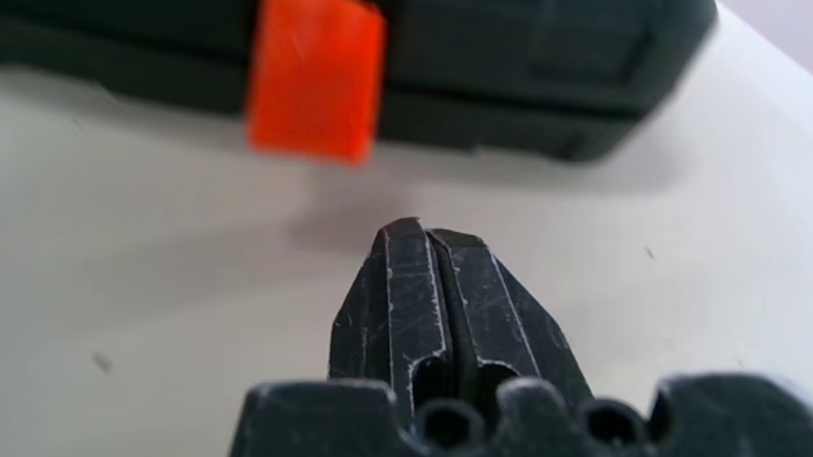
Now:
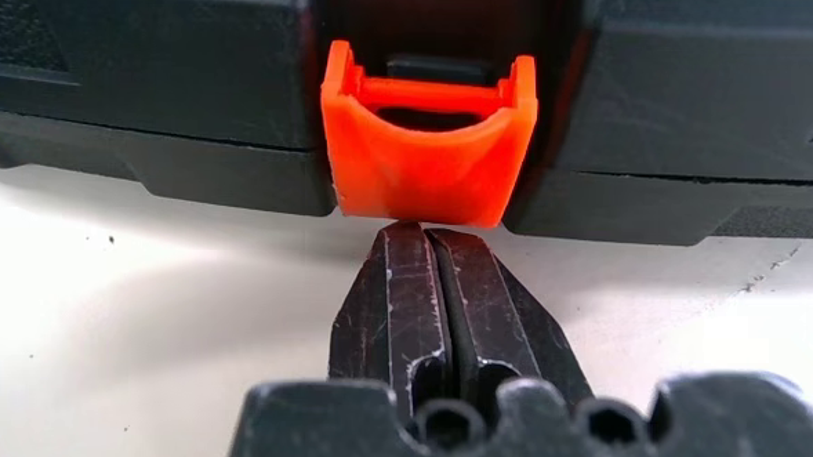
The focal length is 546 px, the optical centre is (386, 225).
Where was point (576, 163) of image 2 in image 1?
[402, 78]
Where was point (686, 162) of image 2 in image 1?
[463, 82]
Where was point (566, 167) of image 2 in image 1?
[397, 81]
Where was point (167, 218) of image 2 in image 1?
[112, 122]
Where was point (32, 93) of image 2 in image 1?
[46, 3]
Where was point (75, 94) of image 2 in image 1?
[80, 7]
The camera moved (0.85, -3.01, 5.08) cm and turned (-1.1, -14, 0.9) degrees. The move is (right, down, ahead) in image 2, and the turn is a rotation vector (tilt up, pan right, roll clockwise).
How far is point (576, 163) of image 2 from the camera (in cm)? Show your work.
In image 1: (402, 78)
Lens distortion: small
With the camera's turn undone = (402, 78) rotated by (1.1, 14, -0.9) degrees = (537, 60)
Shift in y = 60 - 163 = -103 px
Pixels from centre = 60 - 225 = -165 px
Depth = (focal length * move down - pixels from centre * move ahead) / shift = (546 * (-3.01) - (-165) * 5.08) / (-103) = (-1643.46 - (-838.2)) / (-103) = -805.26 / (-103) = 7.8 cm
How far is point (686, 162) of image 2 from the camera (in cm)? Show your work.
In image 1: (463, 82)
Lens distortion: small
With the camera's turn undone = (463, 82) rotated by (1.1, 14, -0.9) degrees = (605, 58)
Shift in y = 58 - 162 = -104 px
Pixels from centre = 58 - 225 = -167 px
Depth = (focal length * move down - pixels from centre * move ahead) / shift = (546 * (-3.01) - (-167) * 5.08) / (-104) = (-1643.46 - (-848.36)) / (-104) = -795.1 / (-104) = 7.6 cm
